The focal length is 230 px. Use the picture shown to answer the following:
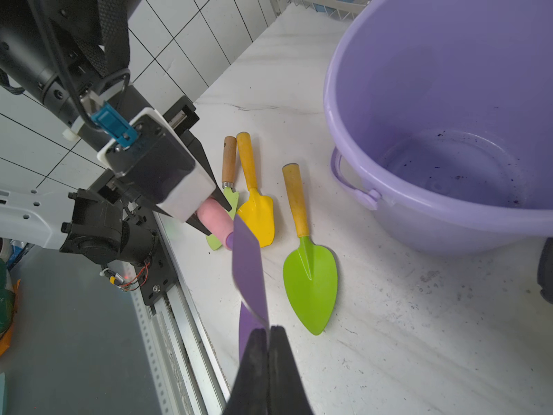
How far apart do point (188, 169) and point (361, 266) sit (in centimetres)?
25.0

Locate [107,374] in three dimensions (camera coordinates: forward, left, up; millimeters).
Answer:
(377, 283, -260)

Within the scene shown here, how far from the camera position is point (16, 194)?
0.266 metres

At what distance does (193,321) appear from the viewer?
0.360 meters

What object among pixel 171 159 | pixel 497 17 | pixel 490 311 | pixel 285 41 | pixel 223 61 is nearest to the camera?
pixel 171 159

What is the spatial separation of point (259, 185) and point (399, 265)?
23.4 cm

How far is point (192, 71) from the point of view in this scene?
1.915 feet

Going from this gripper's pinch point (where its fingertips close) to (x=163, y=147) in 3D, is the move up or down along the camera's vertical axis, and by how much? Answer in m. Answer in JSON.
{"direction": "up", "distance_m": 0.076}

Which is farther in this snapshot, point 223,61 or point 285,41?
point 223,61

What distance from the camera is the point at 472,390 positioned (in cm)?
22.1

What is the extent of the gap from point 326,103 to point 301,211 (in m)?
0.175

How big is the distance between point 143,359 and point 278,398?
40.9 cm

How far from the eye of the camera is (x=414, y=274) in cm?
27.1

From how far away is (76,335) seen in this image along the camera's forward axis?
1.427 feet

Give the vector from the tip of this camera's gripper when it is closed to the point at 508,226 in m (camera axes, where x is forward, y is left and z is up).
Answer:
(0.019, -0.114, 0.042)

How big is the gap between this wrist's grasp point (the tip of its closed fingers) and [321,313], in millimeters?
211

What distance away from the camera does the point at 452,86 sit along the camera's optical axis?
264 mm

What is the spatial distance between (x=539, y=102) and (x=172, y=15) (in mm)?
617

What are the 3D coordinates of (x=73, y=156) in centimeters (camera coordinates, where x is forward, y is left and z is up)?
(55.7, 50.5, 11.9)

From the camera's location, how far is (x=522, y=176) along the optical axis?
10.43 inches

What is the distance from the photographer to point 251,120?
466 mm

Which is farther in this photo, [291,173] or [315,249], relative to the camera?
[291,173]

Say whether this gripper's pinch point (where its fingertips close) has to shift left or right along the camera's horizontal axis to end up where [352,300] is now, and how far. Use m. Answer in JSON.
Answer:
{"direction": "right", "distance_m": 0.094}

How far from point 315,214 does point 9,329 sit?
2.425 ft

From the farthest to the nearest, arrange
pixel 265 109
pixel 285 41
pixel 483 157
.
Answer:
pixel 285 41, pixel 265 109, pixel 483 157

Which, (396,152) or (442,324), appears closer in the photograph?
(442,324)

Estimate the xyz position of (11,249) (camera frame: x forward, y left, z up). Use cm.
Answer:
(61.5, 73.6, -10.8)
